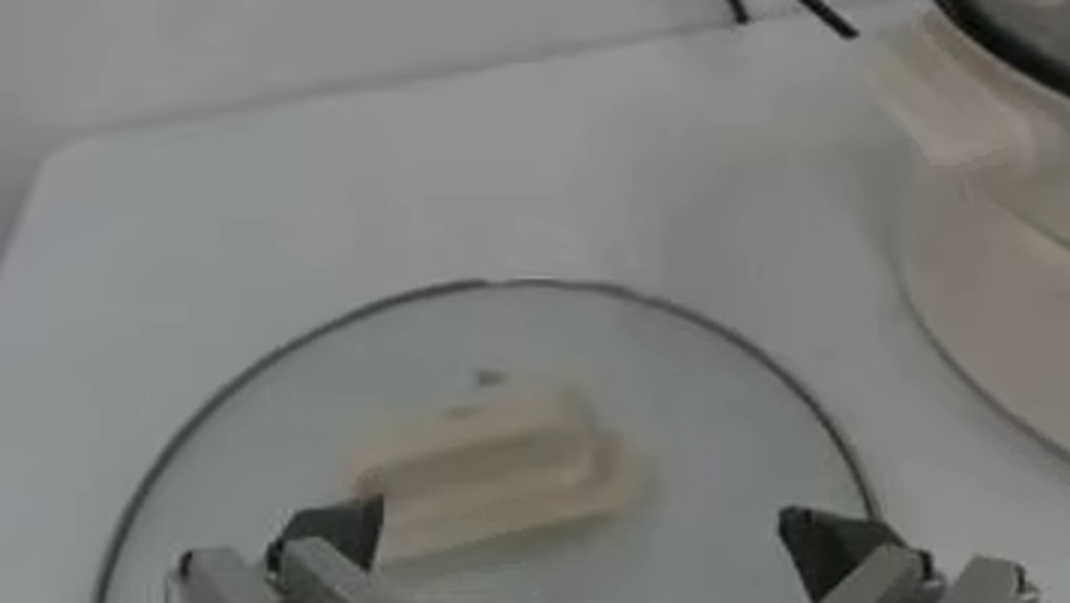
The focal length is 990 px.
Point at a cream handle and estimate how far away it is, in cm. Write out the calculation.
Pixel: (484, 466)
Edge pixels: (352, 493), (617, 429)
Span in pixels = sqrt((617 - 352)^2 + (493 - 429)^2) = 273 px
Real span ≈ 9.2 cm
Distance from the camera = focal length * real span / span in pixels = 990 * 9.2 / 273 = 33.4 cm
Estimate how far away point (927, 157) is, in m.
0.315
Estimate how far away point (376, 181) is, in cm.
54.5
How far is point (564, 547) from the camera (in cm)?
35.2
